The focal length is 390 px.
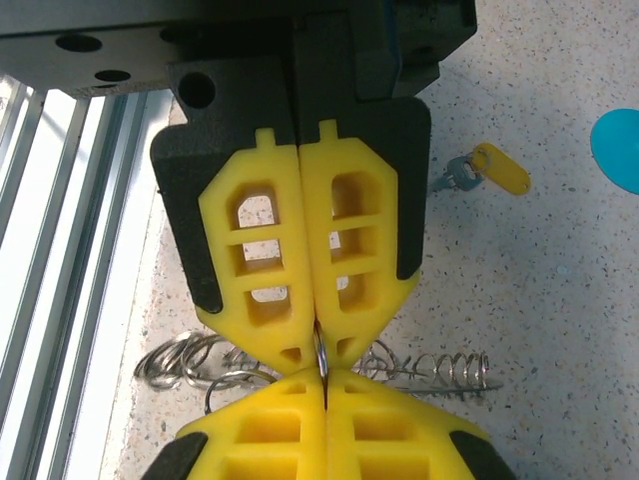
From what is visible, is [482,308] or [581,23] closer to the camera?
[482,308]

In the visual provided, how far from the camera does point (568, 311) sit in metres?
0.260

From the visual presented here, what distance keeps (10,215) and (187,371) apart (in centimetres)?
15.0

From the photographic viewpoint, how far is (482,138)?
29.2cm

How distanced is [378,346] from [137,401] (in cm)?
14.5

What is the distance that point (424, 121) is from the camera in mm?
77

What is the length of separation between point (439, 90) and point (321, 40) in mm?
263

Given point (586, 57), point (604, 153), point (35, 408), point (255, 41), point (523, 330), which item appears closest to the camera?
point (255, 41)

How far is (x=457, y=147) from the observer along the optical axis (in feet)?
0.943

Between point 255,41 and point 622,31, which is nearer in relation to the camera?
point 255,41

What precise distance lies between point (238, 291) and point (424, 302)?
19.1 cm

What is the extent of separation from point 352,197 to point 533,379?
0.732 feet

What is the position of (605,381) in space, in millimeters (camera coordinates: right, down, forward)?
(184, 89, 249)

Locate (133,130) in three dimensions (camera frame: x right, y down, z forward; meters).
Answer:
(-0.132, -0.080, 0.273)

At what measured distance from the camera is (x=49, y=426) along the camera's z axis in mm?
216

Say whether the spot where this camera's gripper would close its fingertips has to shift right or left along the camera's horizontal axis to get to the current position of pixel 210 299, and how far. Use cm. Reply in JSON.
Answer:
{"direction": "left", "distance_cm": 2.5}

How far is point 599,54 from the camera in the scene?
12.83 inches

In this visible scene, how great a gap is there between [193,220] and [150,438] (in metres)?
0.193

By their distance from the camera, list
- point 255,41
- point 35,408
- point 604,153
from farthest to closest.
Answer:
point 604,153 > point 35,408 > point 255,41

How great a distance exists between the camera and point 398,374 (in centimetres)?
23.9

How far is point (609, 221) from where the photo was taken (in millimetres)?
282

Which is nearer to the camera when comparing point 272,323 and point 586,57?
point 272,323

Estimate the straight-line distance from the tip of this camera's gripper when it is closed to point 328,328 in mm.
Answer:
15

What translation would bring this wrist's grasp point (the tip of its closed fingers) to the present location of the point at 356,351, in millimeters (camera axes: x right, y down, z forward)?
(7, -8, 3)

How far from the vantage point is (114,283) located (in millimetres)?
241

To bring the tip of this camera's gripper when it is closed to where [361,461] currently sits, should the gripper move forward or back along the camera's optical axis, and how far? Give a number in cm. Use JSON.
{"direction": "back", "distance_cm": 3.5}

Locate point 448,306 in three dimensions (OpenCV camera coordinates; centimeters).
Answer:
(8.3, 4.1, 25.4)
